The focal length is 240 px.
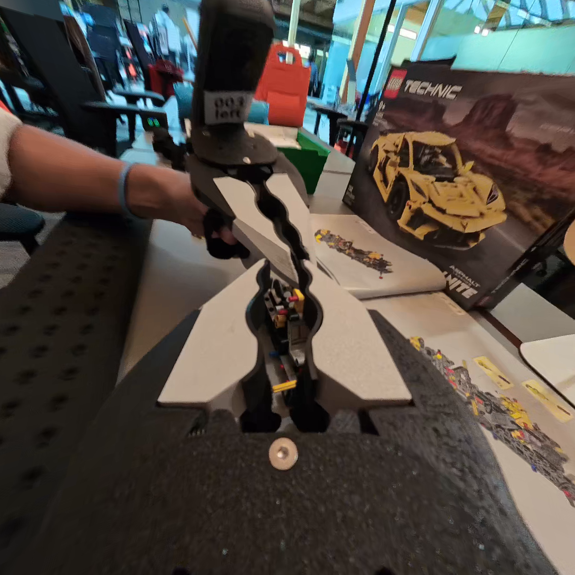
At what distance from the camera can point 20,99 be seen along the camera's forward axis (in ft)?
9.613

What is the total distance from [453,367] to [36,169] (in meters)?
0.514

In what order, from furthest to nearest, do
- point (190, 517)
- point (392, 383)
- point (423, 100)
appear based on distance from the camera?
point (423, 100) > point (392, 383) > point (190, 517)

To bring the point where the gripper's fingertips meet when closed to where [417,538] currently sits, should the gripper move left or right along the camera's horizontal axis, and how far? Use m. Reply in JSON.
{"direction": "right", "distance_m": 0.022}

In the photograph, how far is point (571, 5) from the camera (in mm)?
2802

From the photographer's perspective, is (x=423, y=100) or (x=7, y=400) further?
(x=423, y=100)

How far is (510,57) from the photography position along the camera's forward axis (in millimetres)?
3172

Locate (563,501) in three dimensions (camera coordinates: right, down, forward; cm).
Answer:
(21.5, 16.6, 18.8)

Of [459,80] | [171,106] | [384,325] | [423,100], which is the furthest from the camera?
[171,106]

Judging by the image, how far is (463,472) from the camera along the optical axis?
0.164 ft

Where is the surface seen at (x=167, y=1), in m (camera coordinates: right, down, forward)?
(-2.085, -4.974, 4.194)

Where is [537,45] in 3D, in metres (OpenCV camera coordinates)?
(3.030, -2.943, 2.928)

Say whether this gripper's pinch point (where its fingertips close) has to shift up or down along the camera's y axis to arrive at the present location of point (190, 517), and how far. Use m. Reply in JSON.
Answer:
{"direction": "down", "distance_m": 0.055}

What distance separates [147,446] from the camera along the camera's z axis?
2.13 inches

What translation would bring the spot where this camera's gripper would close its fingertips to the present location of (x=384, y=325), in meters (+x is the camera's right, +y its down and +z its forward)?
(0.036, 0.029, -0.064)

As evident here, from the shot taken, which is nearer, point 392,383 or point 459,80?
point 392,383

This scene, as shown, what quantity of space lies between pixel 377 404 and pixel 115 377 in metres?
0.219

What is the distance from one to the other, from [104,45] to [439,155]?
5041 millimetres

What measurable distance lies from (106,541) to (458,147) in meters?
0.480

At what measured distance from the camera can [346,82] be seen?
386.5cm

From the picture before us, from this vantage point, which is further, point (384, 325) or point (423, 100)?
point (423, 100)

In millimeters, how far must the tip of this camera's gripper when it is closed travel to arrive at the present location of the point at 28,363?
202

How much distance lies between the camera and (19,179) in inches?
10.63

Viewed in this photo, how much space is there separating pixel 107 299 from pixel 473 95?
0.515 meters

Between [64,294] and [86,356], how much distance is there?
79mm

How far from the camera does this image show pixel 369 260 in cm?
39.7

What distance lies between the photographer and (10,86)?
2.687m
